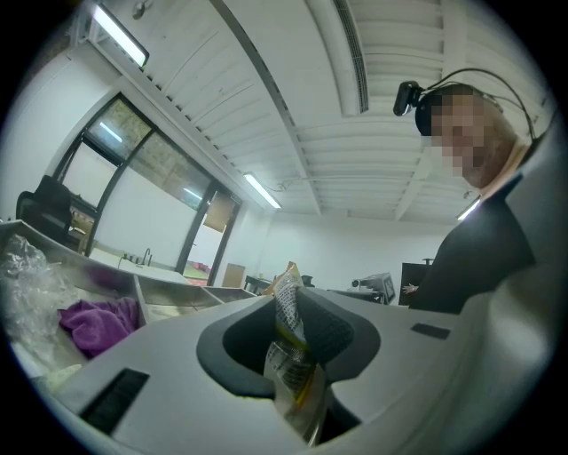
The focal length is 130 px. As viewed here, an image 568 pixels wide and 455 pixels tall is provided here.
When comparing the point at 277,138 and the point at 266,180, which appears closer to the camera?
the point at 277,138

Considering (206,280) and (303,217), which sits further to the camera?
(303,217)

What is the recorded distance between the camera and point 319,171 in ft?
6.969

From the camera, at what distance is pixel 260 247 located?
3369 mm

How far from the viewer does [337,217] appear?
3114 mm

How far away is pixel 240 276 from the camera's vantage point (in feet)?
9.589

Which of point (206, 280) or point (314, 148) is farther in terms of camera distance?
point (206, 280)

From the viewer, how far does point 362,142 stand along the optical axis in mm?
1412

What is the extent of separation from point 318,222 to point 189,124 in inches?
127.45

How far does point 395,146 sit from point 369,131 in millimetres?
419

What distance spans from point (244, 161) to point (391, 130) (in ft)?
7.588

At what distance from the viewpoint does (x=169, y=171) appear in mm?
1780

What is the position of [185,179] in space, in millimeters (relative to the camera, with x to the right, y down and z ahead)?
(-1820, -871, 2052)

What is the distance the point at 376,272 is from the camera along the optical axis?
236.6cm

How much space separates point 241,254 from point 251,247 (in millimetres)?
341

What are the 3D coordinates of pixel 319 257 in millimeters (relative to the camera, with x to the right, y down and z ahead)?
(772, 686, 2897)

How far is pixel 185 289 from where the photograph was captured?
337 mm

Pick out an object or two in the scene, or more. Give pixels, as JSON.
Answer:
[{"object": "crinkled packet", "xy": [288, 348]}]
